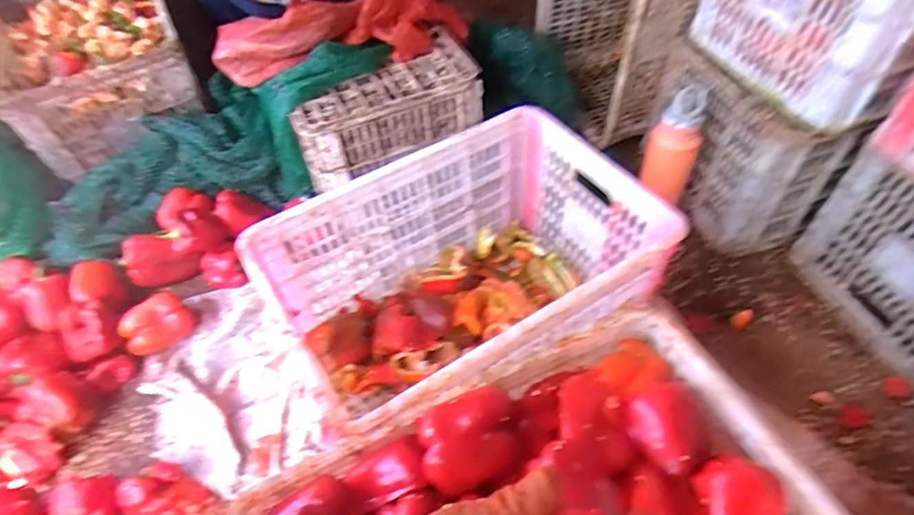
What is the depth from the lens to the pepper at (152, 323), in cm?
93.1
